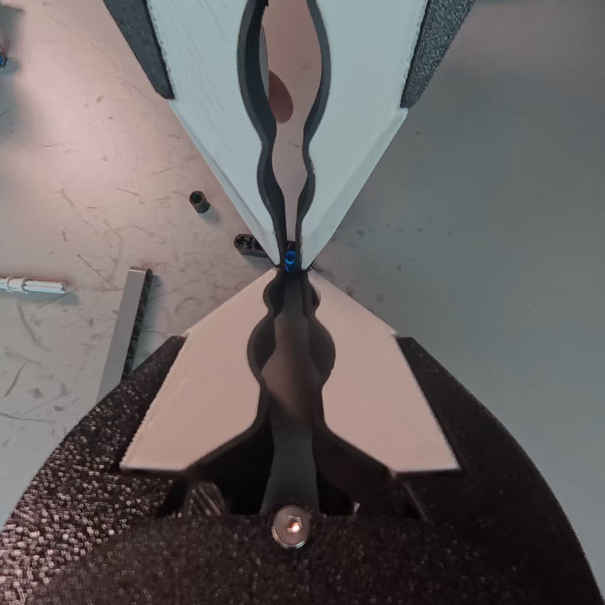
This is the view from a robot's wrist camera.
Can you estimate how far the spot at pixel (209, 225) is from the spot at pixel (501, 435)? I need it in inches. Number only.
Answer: 5.5
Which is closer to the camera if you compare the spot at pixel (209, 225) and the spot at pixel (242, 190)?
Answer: spot at pixel (242, 190)
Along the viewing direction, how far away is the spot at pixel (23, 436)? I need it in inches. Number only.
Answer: 5.5
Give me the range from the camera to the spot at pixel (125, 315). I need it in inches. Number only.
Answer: 5.7
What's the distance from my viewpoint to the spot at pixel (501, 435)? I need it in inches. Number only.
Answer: 2.8
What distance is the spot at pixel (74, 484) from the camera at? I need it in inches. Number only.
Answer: 2.3
